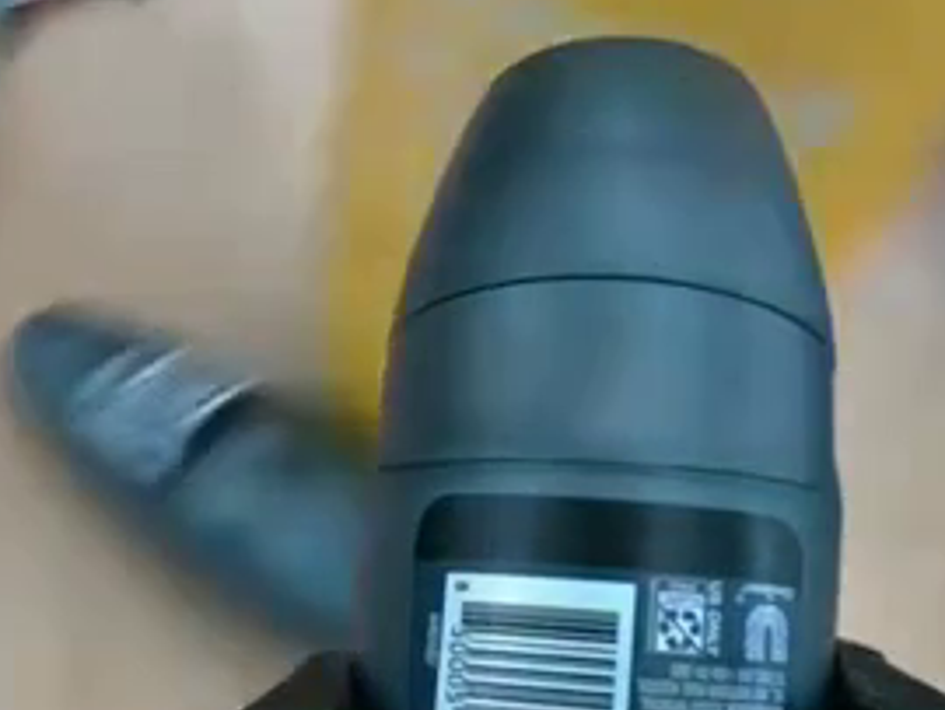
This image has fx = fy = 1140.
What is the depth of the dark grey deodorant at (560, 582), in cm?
9.3
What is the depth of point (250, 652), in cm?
24.8
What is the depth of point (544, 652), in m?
0.085
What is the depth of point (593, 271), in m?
0.090
